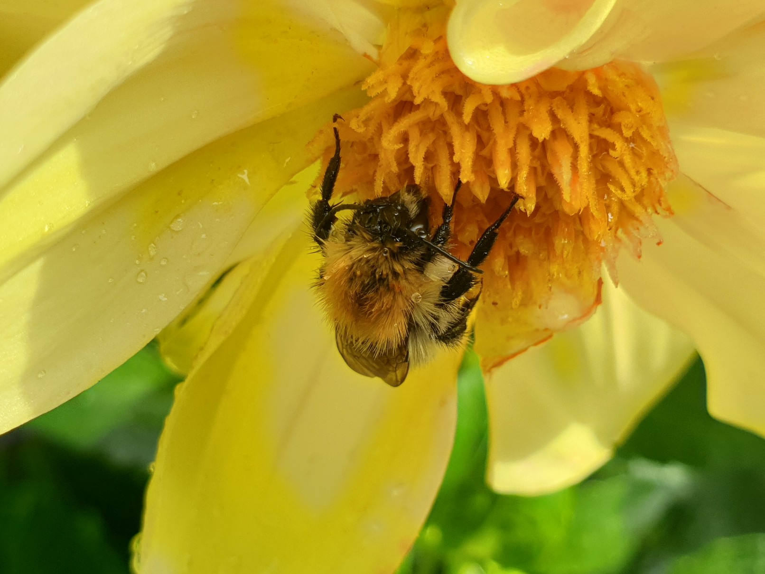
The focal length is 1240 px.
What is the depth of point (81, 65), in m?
0.055
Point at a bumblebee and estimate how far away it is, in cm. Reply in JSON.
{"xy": [394, 276], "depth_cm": 6.5}
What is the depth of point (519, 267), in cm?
7.1
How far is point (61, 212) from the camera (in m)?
0.059
